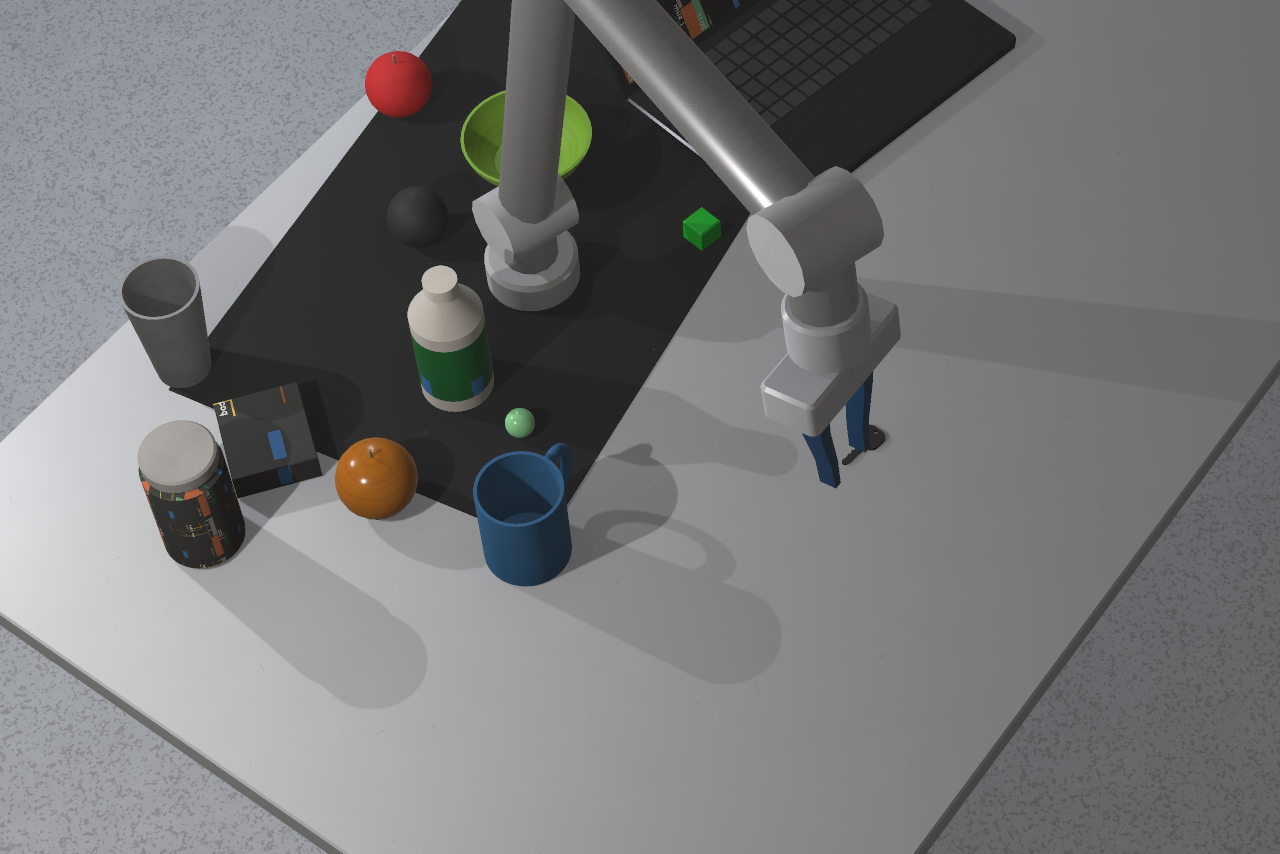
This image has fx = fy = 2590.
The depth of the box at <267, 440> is 7 feet.
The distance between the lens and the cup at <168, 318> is 7 feet.
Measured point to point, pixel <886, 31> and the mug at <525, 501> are 2 feet apart.
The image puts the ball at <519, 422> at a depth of 7 feet.
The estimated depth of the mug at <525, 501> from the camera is 7 feet.
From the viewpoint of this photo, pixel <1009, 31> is 8 feet away.
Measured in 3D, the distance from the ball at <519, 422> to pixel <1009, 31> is 2 feet.
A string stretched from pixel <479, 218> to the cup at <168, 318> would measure 1 foot.
